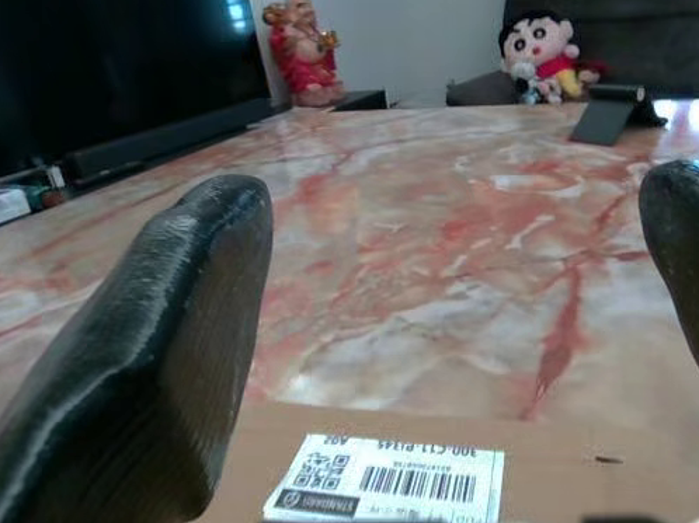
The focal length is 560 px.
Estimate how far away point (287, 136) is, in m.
0.939
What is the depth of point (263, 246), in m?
0.093
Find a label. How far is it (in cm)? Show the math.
Position in the image: (389, 484)
Opposite edges: (284, 476), (502, 490)
Apparent size = sqrt((502 - 284)^2 + (490 - 476)^2) = 218 px
True size: about 9.6 cm
Depth = focal length * true size / apparent size = 560 * 9.6 / 218 = 24.7 cm
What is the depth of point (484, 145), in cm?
72.8
